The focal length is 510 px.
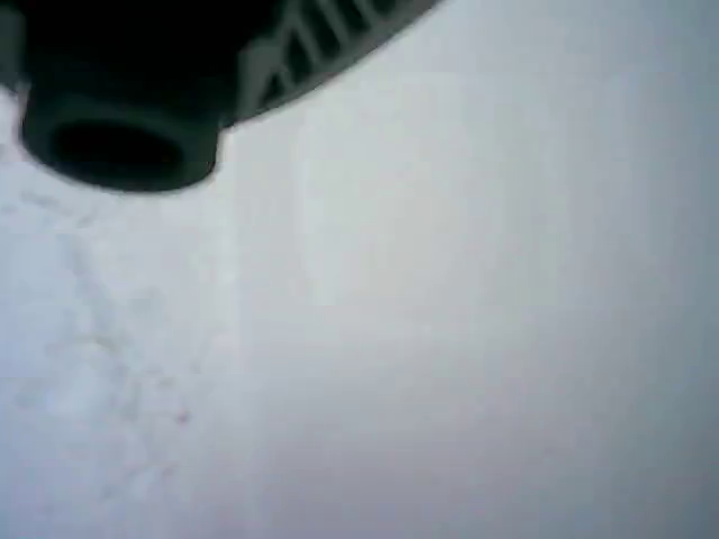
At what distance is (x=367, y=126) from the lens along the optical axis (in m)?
0.22

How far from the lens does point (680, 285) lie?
23.7cm

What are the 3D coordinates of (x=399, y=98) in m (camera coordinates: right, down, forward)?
(0.020, -0.071, 0.221)

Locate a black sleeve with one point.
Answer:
(118, 139)

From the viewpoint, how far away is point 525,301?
0.24 meters

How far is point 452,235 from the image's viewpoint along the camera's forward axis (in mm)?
231

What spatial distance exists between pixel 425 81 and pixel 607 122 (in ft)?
0.27

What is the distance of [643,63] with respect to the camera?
0.724 feet

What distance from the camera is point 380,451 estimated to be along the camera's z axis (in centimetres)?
24.7

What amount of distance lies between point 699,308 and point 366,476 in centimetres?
17.6

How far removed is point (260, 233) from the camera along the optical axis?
229 mm

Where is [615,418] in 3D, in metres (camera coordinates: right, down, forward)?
(0.126, 0.075, 0.247)

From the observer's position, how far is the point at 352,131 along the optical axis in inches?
8.77

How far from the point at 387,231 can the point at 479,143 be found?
5.6cm

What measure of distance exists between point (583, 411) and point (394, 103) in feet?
0.56
